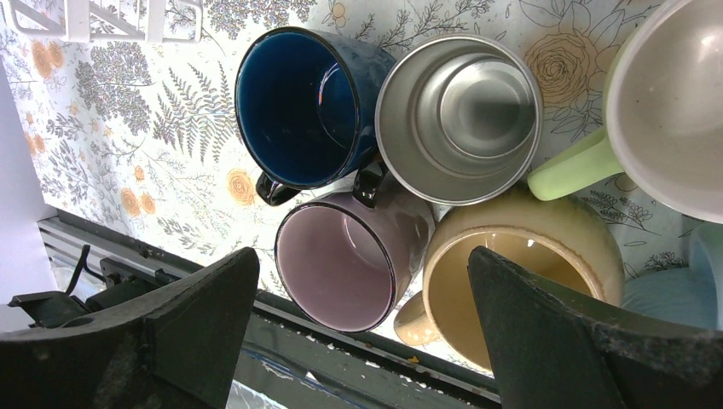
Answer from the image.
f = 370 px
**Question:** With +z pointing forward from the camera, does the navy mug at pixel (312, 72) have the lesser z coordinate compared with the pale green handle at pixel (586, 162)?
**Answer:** no

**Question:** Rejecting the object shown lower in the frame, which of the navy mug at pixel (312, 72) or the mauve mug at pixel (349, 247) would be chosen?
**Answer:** the navy mug

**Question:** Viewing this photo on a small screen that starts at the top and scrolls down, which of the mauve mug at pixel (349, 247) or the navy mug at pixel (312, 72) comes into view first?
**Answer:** the navy mug

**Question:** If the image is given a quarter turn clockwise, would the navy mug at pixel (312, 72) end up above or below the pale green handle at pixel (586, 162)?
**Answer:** above

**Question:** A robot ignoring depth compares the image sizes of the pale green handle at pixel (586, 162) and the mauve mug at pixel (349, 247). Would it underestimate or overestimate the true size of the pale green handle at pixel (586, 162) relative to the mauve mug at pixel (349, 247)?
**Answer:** overestimate

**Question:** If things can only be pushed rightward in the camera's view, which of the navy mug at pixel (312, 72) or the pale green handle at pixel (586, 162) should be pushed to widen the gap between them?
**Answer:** the pale green handle

